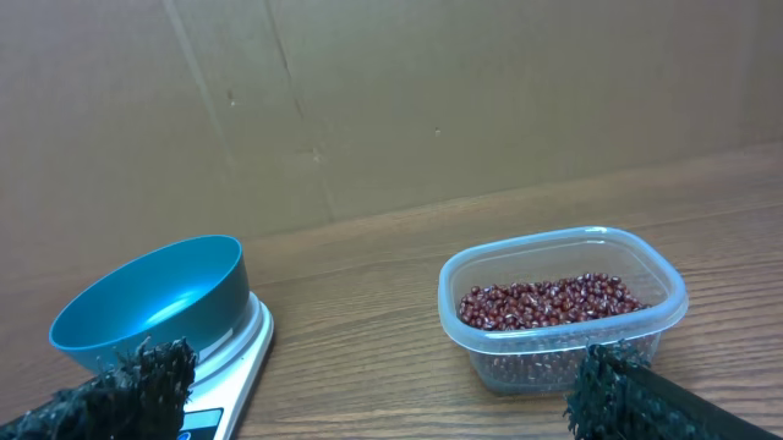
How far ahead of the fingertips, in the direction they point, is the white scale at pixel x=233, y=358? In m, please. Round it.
0.20 m

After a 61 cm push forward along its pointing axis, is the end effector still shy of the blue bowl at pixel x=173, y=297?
No

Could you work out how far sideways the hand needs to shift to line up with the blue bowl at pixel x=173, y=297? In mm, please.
Left: 238 mm

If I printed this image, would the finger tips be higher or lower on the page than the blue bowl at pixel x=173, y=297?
Lower

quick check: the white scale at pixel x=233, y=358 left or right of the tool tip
Left

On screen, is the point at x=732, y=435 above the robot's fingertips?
No

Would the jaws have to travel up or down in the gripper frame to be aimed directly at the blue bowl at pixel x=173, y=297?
Down

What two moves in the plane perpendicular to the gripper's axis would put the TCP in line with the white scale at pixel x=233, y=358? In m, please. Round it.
Left: 0.14 m, then down: 0.19 m

